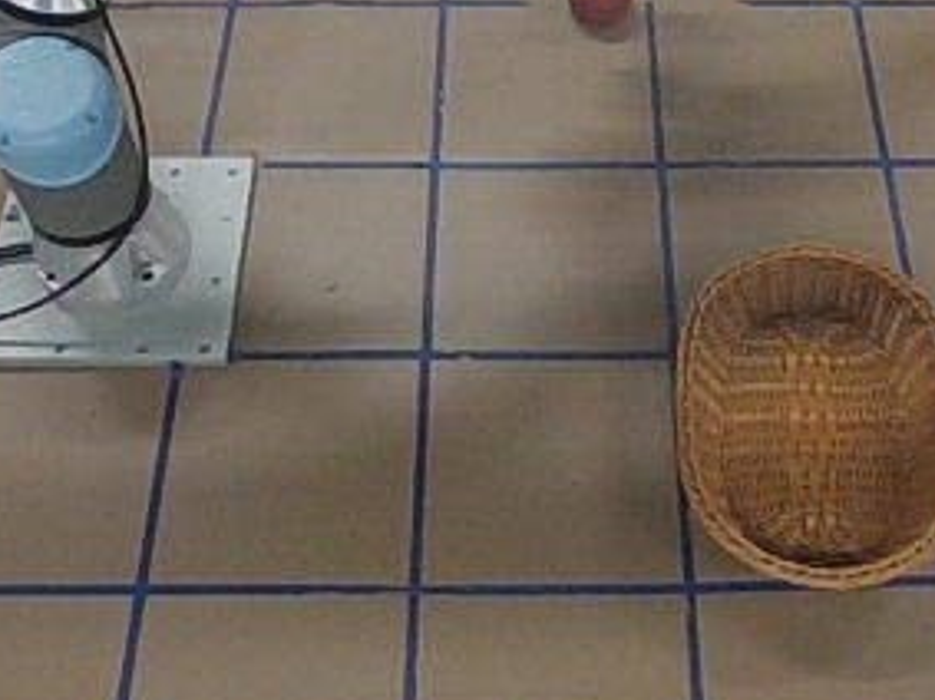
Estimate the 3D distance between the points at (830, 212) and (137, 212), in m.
0.688
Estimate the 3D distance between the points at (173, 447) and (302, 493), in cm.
13.5
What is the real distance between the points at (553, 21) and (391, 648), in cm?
76.2
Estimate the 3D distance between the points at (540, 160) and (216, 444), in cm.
45.6
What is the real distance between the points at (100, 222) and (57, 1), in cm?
19.3
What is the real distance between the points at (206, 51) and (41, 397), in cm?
46.6
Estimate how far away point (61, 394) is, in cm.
115.9
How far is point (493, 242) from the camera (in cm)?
125.1
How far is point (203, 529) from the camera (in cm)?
109.2
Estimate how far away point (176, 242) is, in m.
1.194
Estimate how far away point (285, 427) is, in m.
1.145
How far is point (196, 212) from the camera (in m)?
1.239
